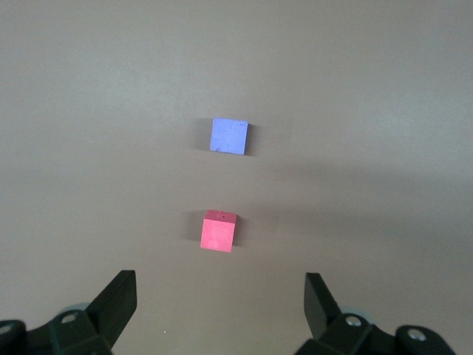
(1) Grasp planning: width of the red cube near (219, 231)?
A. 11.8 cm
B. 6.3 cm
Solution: B. 6.3 cm
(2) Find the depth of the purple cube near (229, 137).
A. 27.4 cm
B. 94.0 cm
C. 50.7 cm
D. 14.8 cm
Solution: C. 50.7 cm
